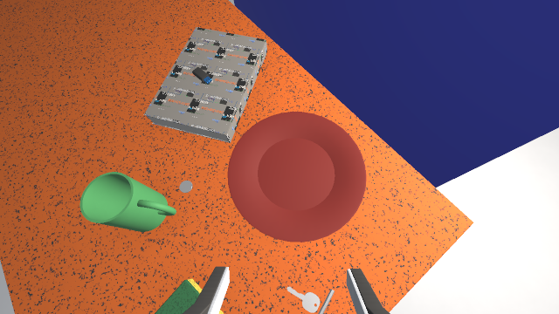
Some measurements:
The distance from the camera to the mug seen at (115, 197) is 37.4 centimetres.
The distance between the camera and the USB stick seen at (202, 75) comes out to 47.3 centimetres.
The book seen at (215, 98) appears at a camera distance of 46.2 centimetres.
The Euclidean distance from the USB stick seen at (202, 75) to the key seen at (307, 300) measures 43.7 centimetres.
